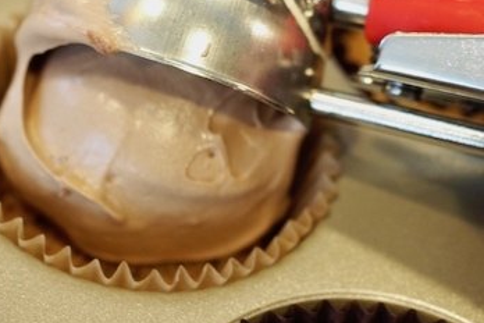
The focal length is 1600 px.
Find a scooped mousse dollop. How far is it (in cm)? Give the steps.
Pixel: (135, 137)
Edge pixels: (15, 36), (257, 237)
Span in the image = √((257 − 15)² + (237 − 36)²) = 315 px
Actual span ≈ 5.3 cm
Depth = focal length × actual span ÷ span in the image = 1600 × 5.3 ÷ 315 = 26.9 cm
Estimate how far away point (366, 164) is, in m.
0.287
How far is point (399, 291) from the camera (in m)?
0.269
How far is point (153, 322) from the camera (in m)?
0.258
